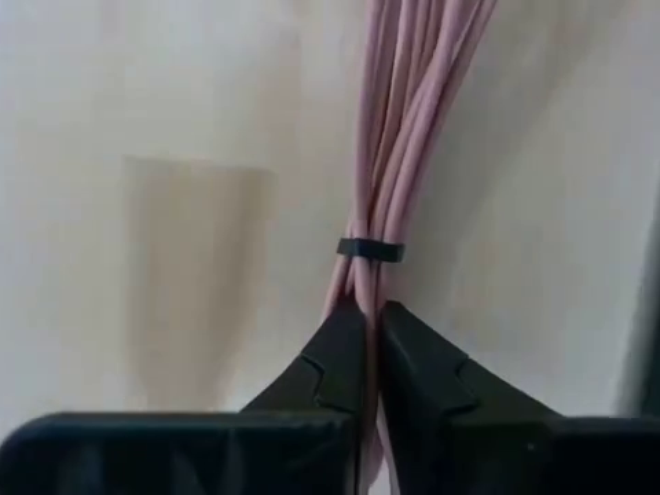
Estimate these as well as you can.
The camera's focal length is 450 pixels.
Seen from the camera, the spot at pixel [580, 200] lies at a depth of 10.4 cm.
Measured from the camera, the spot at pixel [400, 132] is 9.7 cm away.
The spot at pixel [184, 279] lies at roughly 10.0 cm from the camera.
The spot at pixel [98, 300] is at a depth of 10.0 cm.
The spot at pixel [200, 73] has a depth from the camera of 9.4 cm.
